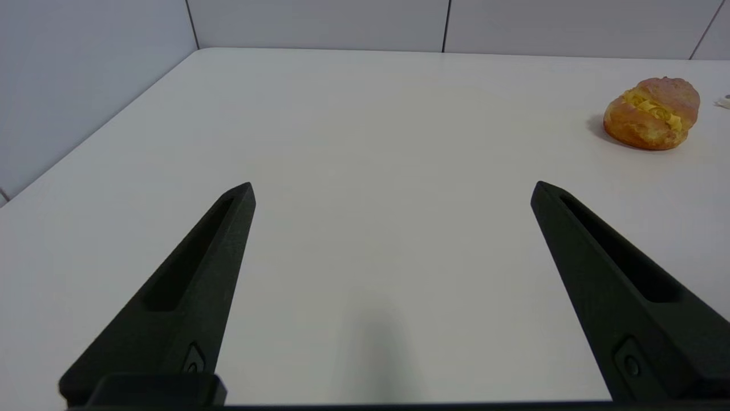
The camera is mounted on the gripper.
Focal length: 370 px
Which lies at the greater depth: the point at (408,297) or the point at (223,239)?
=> the point at (408,297)
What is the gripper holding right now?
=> Nothing
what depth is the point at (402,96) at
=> 46.4cm
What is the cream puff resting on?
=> The white table surface
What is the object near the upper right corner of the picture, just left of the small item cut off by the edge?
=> A cream-puff-like pastry
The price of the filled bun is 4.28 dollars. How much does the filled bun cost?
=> 4.28 dollars
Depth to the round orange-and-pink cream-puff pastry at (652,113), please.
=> 35.8cm
